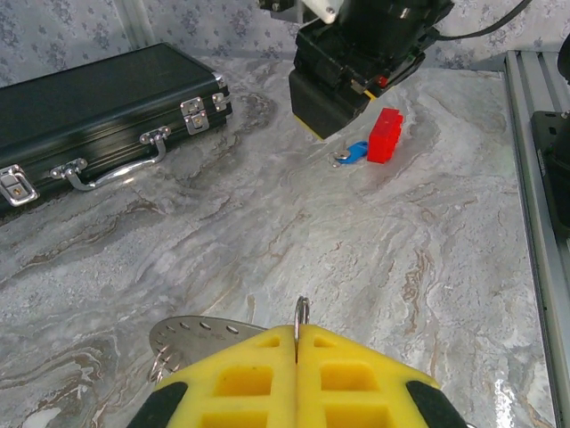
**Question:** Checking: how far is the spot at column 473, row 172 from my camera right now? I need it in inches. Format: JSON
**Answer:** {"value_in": 13.9}

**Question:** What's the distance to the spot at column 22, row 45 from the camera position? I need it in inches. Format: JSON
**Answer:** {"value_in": 22.2}

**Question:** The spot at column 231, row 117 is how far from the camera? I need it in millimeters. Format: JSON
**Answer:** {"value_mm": 476}

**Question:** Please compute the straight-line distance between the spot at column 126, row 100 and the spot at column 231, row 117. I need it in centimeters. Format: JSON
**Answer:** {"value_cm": 13.6}

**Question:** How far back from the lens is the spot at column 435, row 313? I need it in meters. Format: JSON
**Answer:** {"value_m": 0.246}

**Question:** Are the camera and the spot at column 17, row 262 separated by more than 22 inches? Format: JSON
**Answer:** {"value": false}

